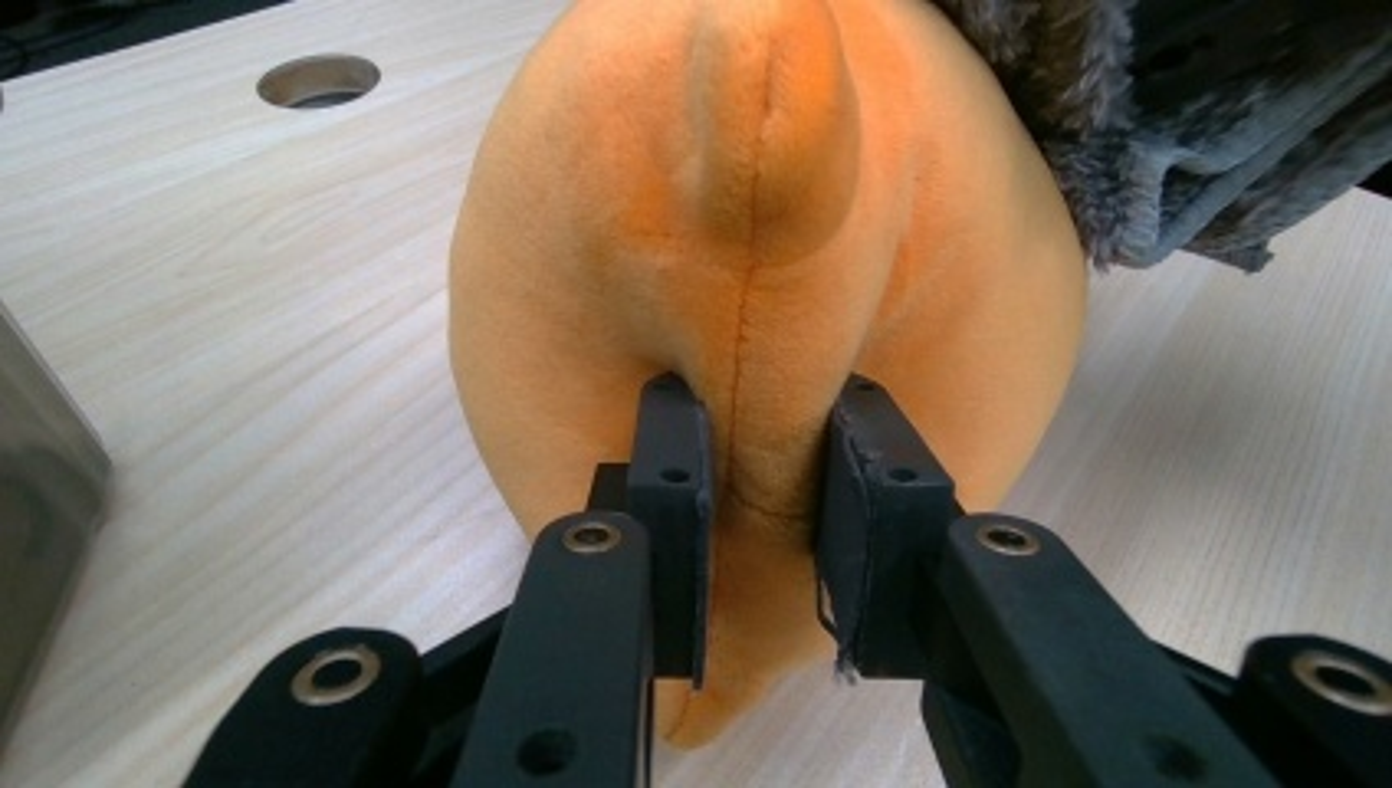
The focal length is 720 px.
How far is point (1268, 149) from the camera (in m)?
0.125
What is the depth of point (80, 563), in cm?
15.7
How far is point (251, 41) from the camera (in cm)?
32.6
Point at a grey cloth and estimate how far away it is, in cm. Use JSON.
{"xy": [1206, 106], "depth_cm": 12.4}
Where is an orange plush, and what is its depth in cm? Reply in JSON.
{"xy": [766, 215], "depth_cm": 7.6}
